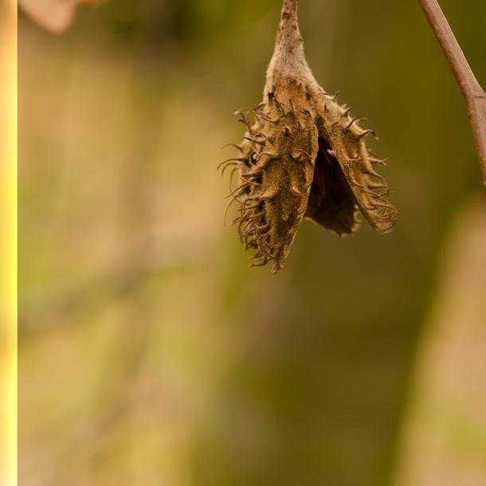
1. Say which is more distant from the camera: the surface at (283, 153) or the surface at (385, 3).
the surface at (385, 3)
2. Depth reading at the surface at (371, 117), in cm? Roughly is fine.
approximately 19 cm
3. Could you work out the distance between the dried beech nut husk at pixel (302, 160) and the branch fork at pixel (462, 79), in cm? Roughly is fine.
approximately 2 cm
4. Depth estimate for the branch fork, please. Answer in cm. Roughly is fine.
approximately 9 cm
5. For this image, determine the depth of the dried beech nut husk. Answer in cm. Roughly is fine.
approximately 9 cm
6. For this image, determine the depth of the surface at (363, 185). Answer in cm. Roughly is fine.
approximately 10 cm
